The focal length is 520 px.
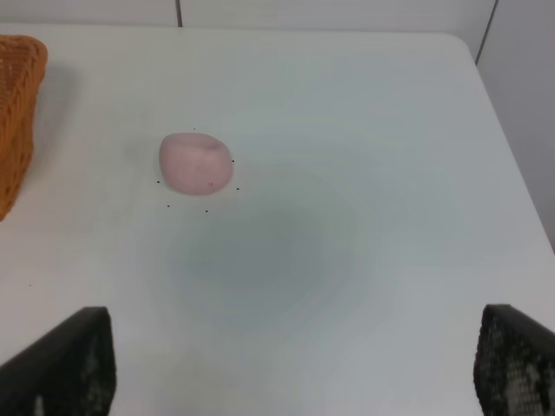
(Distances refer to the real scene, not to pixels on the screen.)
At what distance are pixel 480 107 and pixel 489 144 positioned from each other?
0.06 m

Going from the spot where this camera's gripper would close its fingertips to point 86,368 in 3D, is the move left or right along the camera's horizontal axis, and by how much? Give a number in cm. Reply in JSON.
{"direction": "left", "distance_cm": 4.5}

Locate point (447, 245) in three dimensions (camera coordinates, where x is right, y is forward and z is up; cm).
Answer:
(14.7, 44.9, -2.9)

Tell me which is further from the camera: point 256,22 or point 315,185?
point 256,22

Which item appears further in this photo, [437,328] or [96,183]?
[96,183]

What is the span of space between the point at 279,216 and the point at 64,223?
0.643 feet

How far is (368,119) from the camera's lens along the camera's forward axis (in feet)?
1.84

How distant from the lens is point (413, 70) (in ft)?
2.02

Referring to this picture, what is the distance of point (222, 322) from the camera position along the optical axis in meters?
0.41

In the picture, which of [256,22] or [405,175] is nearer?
[405,175]

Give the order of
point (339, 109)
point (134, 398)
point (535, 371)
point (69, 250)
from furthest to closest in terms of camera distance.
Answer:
point (339, 109)
point (69, 250)
point (134, 398)
point (535, 371)

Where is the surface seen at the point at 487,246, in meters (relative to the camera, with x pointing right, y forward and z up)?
(0.180, 0.447, -0.030)

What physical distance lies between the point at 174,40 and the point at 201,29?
0.134ft

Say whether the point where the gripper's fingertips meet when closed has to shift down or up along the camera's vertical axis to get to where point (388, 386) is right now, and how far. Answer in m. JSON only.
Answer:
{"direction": "down", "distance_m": 0.093}

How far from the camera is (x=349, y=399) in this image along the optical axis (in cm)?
36.5

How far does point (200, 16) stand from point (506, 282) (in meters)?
0.50

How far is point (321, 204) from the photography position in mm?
484

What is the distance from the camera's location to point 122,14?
0.70 m

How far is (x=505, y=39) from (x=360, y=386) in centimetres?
52.5

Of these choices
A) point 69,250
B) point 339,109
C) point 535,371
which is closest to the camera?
point 535,371

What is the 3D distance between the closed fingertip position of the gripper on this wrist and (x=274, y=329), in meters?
0.29

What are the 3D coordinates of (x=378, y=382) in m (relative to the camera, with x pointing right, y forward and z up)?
(0.073, 0.372, -0.121)

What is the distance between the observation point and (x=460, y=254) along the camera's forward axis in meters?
0.44

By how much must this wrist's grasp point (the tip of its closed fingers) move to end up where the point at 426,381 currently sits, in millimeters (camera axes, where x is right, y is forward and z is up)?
(101, 252, -89)

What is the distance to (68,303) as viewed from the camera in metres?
0.42

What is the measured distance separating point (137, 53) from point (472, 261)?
0.47m

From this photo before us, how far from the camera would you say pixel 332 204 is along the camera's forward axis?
483 mm
